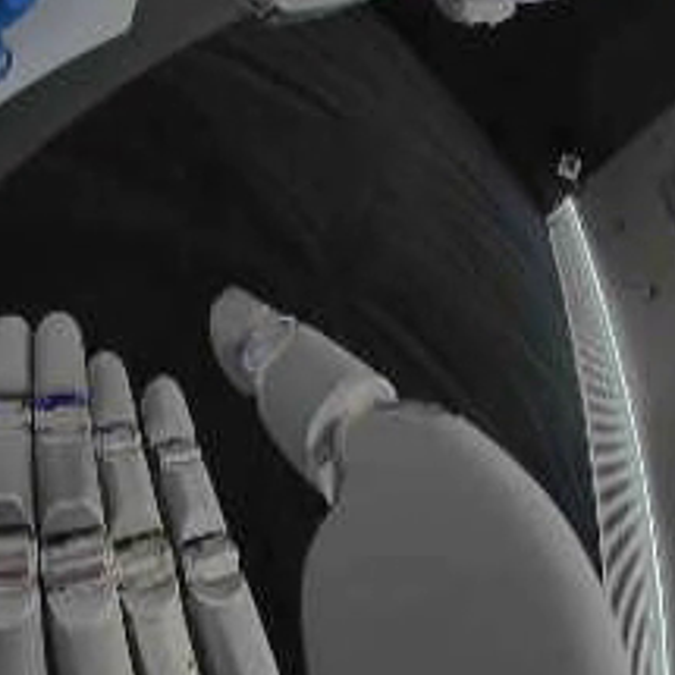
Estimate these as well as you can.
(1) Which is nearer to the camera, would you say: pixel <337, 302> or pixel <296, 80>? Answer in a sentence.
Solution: Pixel <337, 302> is nearer the lens.
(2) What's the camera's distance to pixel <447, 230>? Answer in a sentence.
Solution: It's 1.72 m away.
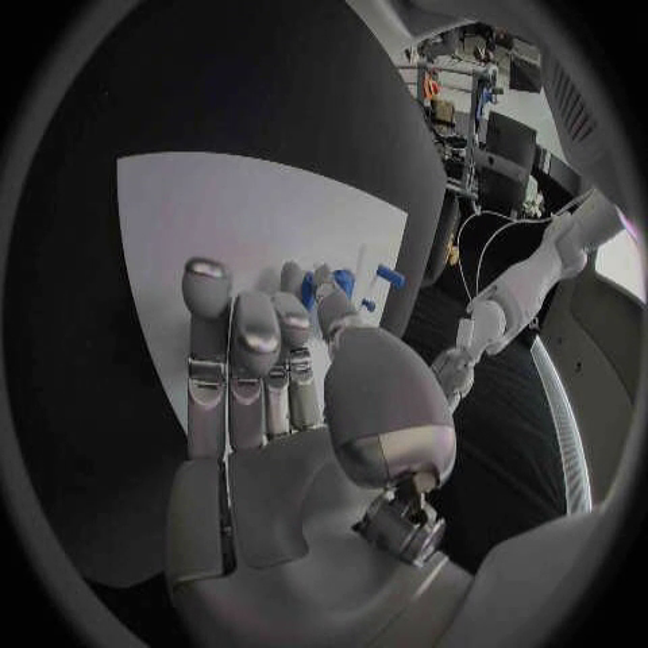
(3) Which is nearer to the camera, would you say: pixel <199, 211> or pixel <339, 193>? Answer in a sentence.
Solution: Pixel <199, 211> is nearer the lens.
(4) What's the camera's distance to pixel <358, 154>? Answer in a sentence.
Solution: It's 0.16 m away.
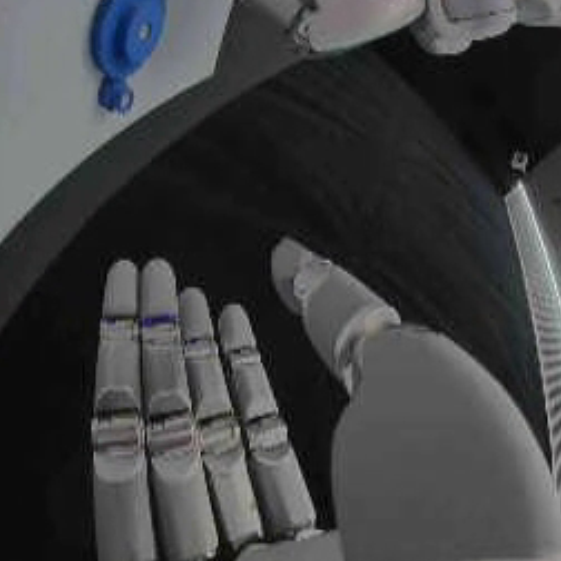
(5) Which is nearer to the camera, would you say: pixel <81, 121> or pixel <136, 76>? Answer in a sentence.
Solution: Pixel <81, 121> is nearer the lens.
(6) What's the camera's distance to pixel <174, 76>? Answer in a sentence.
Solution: It's 0.26 m away.
